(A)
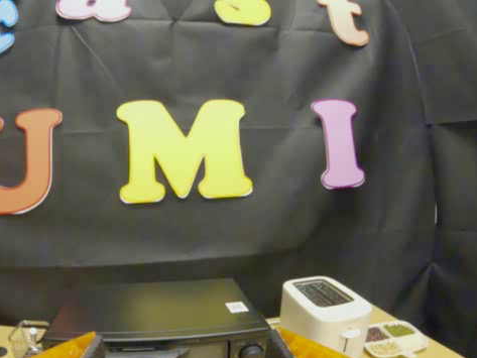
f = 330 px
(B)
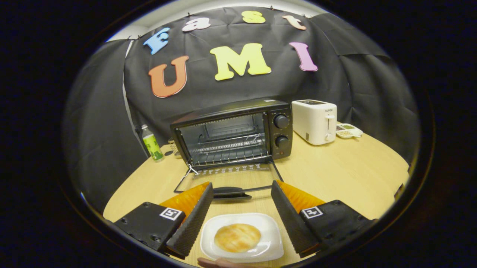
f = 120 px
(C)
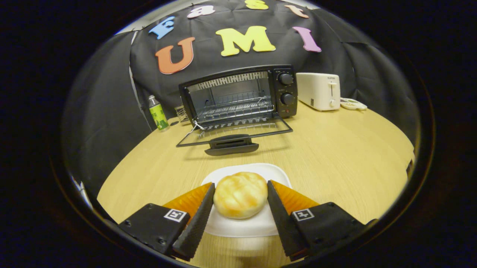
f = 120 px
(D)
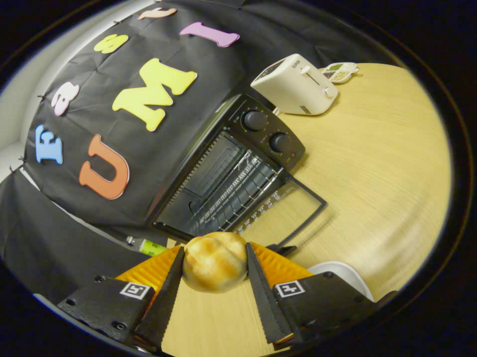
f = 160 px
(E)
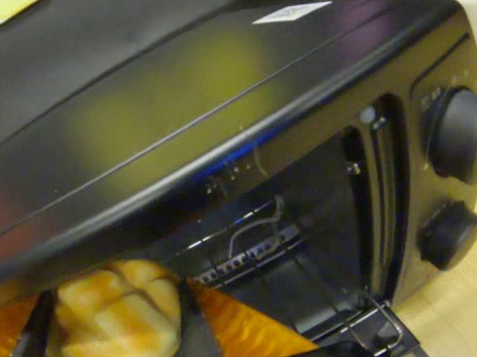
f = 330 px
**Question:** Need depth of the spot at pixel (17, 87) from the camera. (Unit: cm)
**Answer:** 35.8 cm

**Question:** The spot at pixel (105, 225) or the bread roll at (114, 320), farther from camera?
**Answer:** the bread roll at (114, 320)

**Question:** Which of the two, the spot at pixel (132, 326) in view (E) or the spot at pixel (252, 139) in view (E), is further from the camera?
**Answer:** the spot at pixel (132, 326) in view (E)

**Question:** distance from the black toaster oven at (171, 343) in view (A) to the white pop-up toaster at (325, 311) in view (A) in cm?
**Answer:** 26.5 cm

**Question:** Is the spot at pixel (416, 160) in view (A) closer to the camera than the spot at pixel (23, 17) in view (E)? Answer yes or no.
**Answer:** no

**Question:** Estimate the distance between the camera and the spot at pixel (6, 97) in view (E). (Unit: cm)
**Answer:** 35.5 cm

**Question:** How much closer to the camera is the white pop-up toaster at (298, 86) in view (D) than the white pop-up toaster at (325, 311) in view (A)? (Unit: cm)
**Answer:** 23.4 cm

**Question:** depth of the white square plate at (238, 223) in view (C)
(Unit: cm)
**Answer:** 11.4 cm

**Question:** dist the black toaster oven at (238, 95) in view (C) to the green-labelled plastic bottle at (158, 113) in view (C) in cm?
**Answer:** 38.4 cm

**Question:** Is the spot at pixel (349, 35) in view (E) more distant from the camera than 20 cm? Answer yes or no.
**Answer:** no

